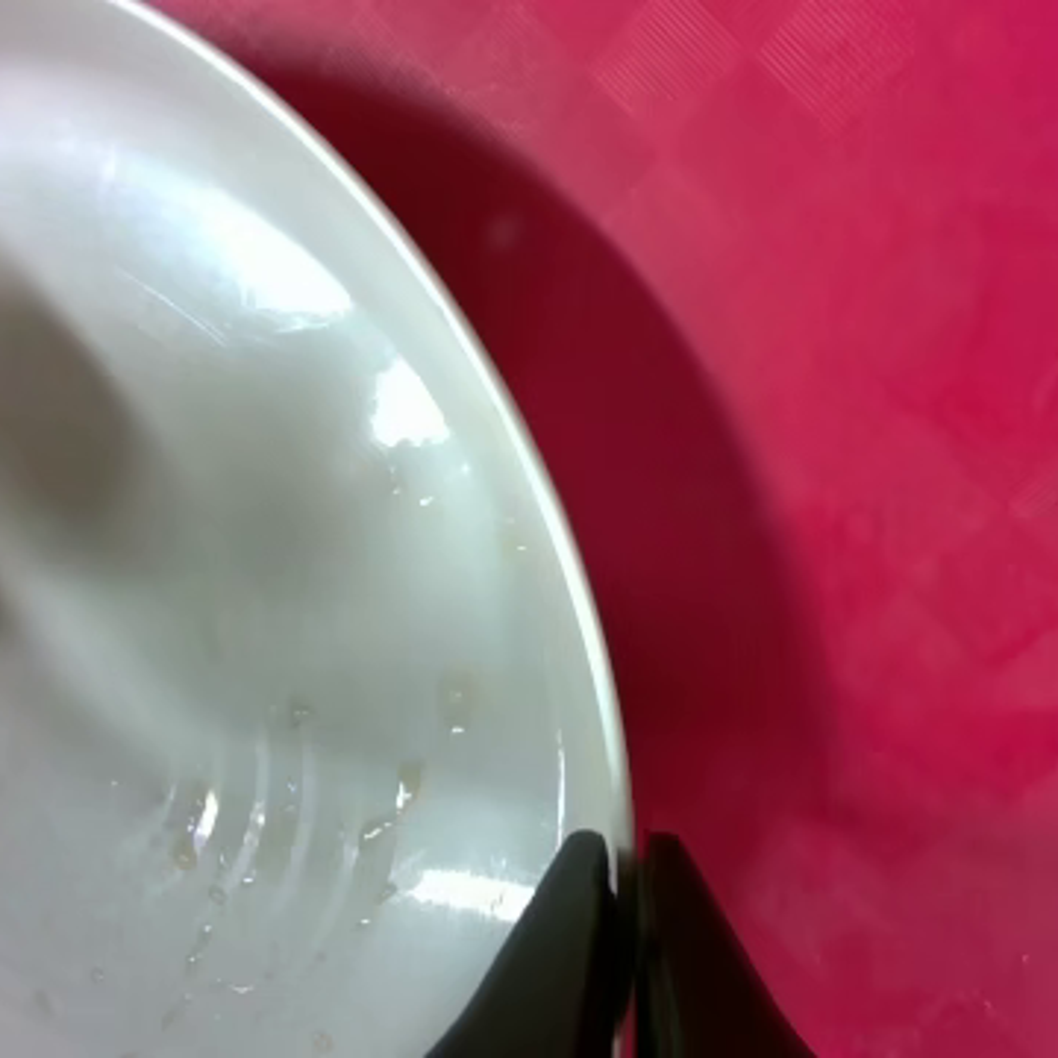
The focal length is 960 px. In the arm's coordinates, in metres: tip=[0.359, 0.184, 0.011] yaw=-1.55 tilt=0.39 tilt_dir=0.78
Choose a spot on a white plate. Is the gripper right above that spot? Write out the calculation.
White plate: at (157, 724)
Going straight down, the gripper lands at: (658, 810)
Offset right in the picture ≈ -0.068 m
Offset up in the picture ≈ 0.003 m
Picture right, in the arm's axes = (cos(yaw), sin(yaw)) = (cos(-1.55), sin(-1.55)) = (0.021, -1.000)
Picture up, in the arm's axes = (-sin(yaw), cos(yaw)) = (1.000, 0.021)
Move = offset right · picture right + offset up · picture up = -0.068 · (0.021, -1.000) + 0.003 · (1.000, 0.021) = (0.002, 0.068) m
Target = tip + move = (0.359, 0.184) + (0.002, 0.068) = (0.361, 0.252) m
Length of the move = √(0.002² + 0.068²) = 0.068 m
Lined up (within 0.02 m)? 0.068 ≥ 0.02, so no
